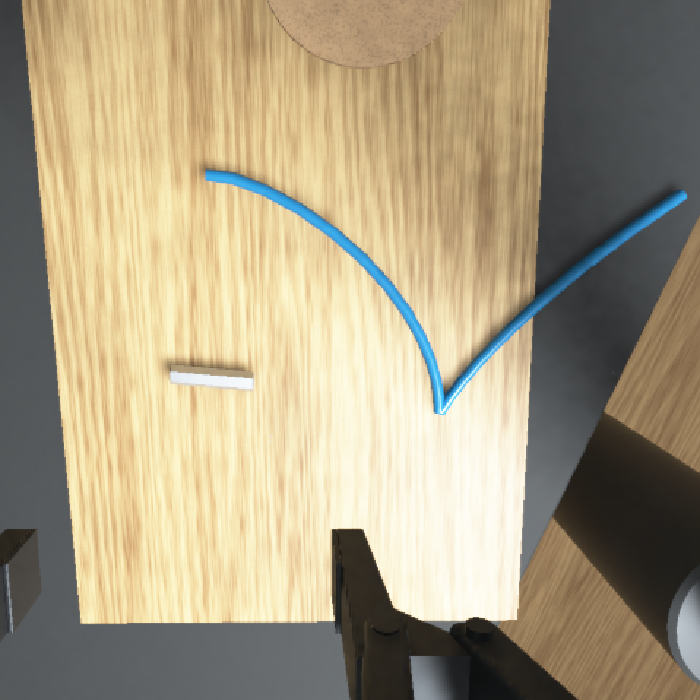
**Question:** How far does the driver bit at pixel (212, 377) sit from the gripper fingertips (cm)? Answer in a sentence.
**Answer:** Measured at the fingertips, my distance to the driver bit at pixel (212, 377) is 17.4 cm.

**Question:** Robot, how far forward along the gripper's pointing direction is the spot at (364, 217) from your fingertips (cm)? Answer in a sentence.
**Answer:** To be level with the spot at (364, 217), the gripper must still advance 17.9 cm.

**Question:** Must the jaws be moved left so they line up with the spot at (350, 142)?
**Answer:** no

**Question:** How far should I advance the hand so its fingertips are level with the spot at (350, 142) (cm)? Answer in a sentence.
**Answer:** Along where the gripper points, the separation between its tips and the spot at (350, 142) is 17.8 cm.

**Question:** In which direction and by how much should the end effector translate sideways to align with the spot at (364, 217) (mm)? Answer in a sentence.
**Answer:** With respect to the gripper tips, the lateral displacement of the spot at (364, 217) is 59 mm to the right.

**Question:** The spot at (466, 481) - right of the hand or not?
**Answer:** yes

